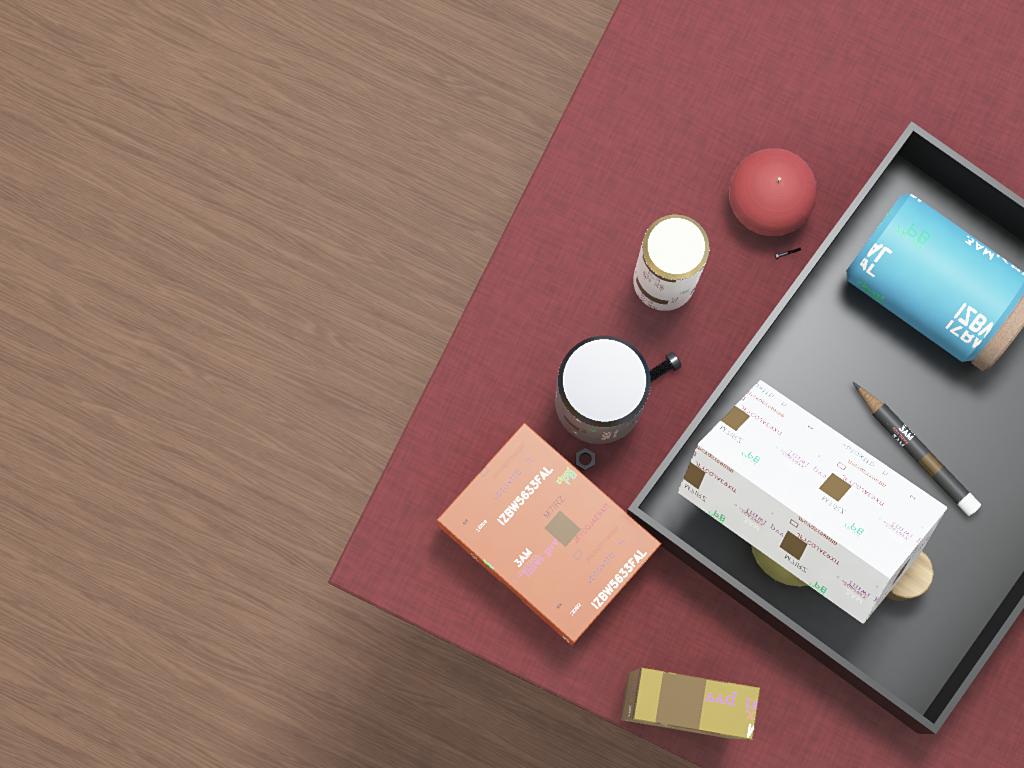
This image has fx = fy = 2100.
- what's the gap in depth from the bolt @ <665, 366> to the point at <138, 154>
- Depth difference is 0.79 m.
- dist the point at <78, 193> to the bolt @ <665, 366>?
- Straight line: 1.04 m.
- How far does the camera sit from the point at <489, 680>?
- 2.45 m, roughly.
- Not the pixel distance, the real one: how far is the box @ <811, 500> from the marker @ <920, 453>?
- About 0.19 m.
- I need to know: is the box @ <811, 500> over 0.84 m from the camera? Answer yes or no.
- Yes
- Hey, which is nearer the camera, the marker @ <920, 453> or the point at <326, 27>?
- It looks like the marker @ <920, 453> is nearer.
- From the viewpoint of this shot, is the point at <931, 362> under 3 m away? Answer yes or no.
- Yes
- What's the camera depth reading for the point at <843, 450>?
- Depth: 1.64 m.
